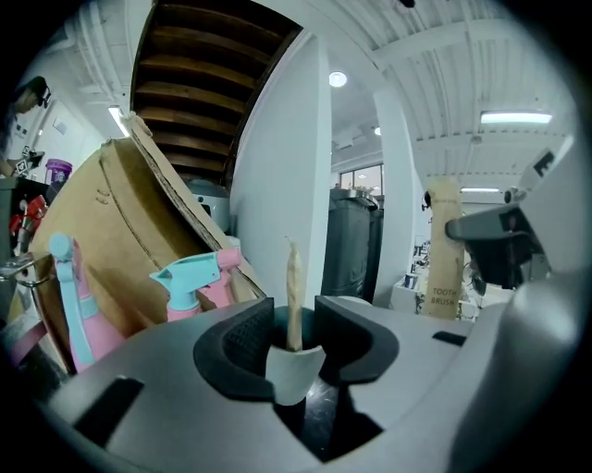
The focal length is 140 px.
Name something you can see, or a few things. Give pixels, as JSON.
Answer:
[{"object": "cup", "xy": [294, 371]}, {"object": "paper-wrapped toothbrush", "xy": [294, 283]}]

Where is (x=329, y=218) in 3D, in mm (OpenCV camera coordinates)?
(203, -82, 787)

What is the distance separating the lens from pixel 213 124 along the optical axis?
1141mm

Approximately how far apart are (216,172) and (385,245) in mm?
2154

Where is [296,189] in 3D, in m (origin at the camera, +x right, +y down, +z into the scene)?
(0.009, -0.202, 0.641)

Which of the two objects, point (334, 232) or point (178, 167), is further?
point (178, 167)

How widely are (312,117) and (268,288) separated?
98.9 centimetres

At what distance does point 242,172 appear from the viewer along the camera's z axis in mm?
1509

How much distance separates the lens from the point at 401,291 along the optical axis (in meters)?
0.60

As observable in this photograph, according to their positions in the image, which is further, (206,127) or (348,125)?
(348,125)

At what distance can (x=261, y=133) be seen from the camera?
1.12 meters

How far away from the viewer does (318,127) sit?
1.766ft

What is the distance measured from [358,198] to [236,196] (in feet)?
4.82

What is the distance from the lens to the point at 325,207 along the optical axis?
1.902 ft

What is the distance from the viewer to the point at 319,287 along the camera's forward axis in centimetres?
59.8

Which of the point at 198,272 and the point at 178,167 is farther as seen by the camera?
the point at 178,167

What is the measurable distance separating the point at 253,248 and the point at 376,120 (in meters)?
5.89

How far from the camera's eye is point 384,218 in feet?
3.46
